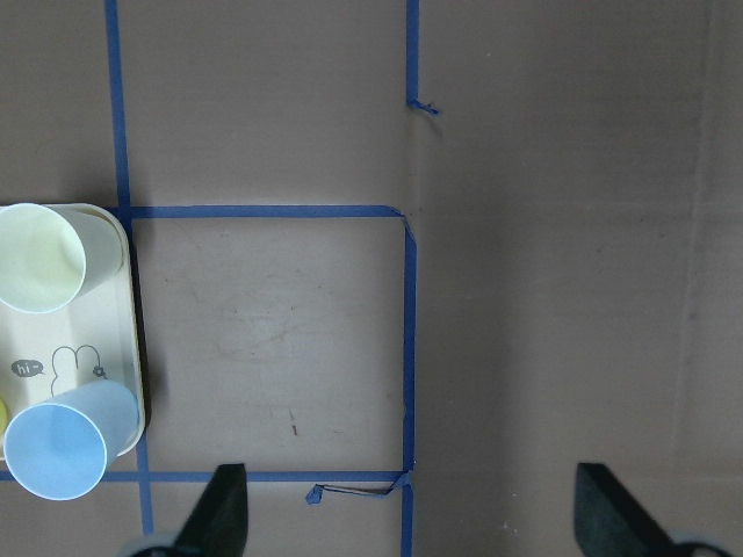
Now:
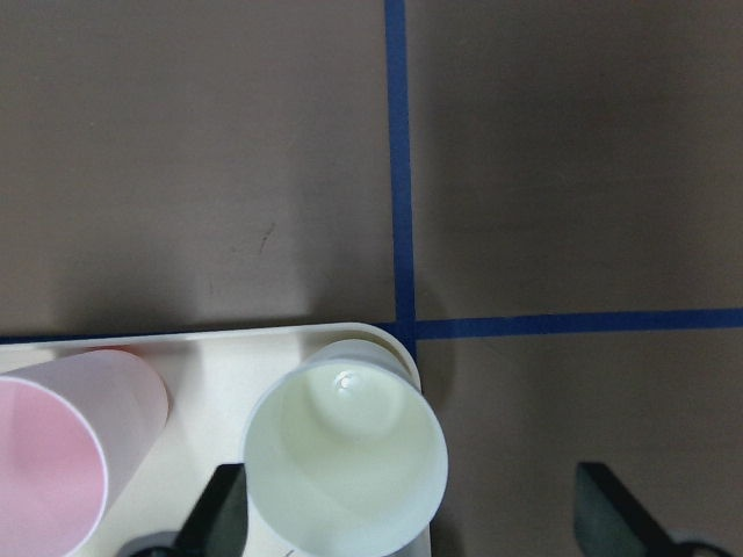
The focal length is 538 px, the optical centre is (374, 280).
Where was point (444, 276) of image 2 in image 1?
[146, 179]
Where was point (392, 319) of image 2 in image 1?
[116, 205]
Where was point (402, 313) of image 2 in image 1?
[122, 202]
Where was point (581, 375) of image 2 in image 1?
[230, 244]
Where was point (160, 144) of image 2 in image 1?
out of view
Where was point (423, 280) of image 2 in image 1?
[133, 181]
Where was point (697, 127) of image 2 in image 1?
[295, 94]
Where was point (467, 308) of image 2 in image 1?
[160, 199]
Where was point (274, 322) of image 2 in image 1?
[43, 203]
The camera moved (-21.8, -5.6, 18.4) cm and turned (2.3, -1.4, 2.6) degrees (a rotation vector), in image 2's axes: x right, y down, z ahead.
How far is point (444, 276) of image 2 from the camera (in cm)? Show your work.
Same point in image 1: (146, 179)
Lens distortion: small
With the camera's turn undone = (146, 179) rotated by (-2.3, 1.4, -2.6) degrees = (159, 212)
Disparity in x = 159 - 444 = -285 px
Pixels from centre = 159 - 374 = -215 px
Depth = (focal length * move right - pixels from centre * move ahead) / disparity = (538 * (-21.8) - (-215) * 18.4) / (-285) = (-11728.4 - (-3956)) / (-285) = -7772.4 / (-285) = 27.3 cm
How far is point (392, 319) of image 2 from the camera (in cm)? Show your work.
Same point in image 1: (116, 205)
Lens distortion: small
With the camera's turn undone = (116, 205) rotated by (-2.3, 1.4, -2.6) degrees = (130, 239)
Disparity in x = 130 - 392 = -262 px
Pixels from centre = 130 - 374 = -244 px
Depth = (focal length * move right - pixels from centre * move ahead) / disparity = (538 * (-21.8) - (-244) * 18.4) / (-262) = (-11728.4 - (-4489.6)) / (-262) = -7238.8 / (-262) = 27.6 cm
